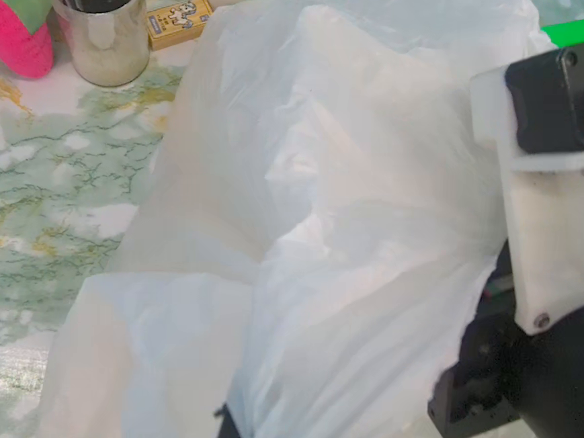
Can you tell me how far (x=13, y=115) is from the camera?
322 mm

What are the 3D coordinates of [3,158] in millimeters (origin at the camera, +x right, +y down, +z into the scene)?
(-216, -42, 312)

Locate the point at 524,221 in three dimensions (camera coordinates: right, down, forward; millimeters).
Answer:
(72, 0, 153)

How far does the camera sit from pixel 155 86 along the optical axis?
0.361 m

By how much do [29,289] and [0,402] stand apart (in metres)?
0.065

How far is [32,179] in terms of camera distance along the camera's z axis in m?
0.315

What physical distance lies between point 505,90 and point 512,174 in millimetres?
26

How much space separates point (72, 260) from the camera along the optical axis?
0.309m

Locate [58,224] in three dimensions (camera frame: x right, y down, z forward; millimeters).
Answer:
(-169, 3, 312)

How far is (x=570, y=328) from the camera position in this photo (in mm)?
171

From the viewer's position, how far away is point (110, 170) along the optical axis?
333 millimetres

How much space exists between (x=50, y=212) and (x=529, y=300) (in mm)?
296

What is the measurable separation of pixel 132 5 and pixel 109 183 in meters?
0.123

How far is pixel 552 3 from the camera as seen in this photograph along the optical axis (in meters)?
0.510

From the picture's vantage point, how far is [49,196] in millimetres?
315

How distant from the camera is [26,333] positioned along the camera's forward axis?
0.949 ft
